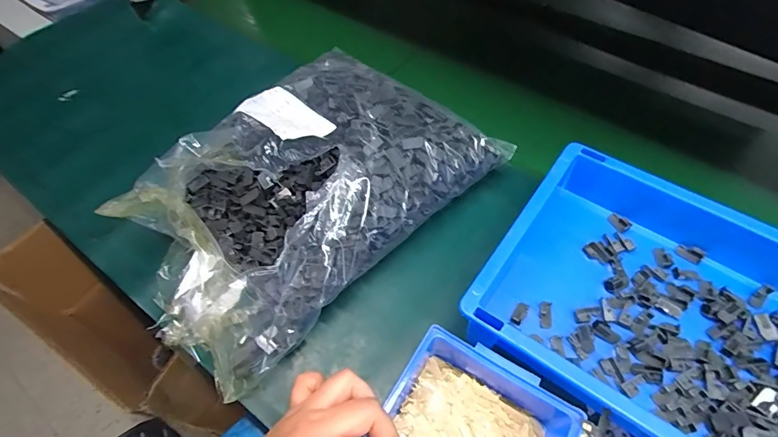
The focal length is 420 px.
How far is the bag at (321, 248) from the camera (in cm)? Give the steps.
Edges: (165, 344), (435, 101)
Physical span: about 35.0 cm
Span in the image = sqrt((435 - 165)^2 + (344 - 101)^2) = 363 px
Depth = focal length * physical span / span in the image = 420 * 35.0 / 363 = 40.5 cm
